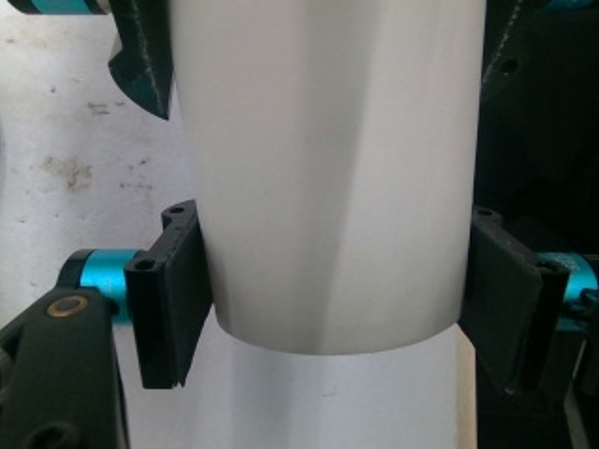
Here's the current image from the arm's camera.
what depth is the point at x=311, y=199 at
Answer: The z-distance from the camera to the point at x=311, y=199 is 6.2cm.
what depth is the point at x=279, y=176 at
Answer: The z-distance from the camera to the point at x=279, y=176 is 6.2cm.
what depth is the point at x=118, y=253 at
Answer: The z-distance from the camera to the point at x=118, y=253 is 7.3cm.
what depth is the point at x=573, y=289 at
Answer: The z-distance from the camera to the point at x=573, y=289 is 7.1cm.
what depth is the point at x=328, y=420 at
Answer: The z-distance from the camera to the point at x=328, y=420 is 18.8cm.
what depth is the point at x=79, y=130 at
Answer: The z-distance from the camera to the point at x=79, y=130 is 17.6cm.
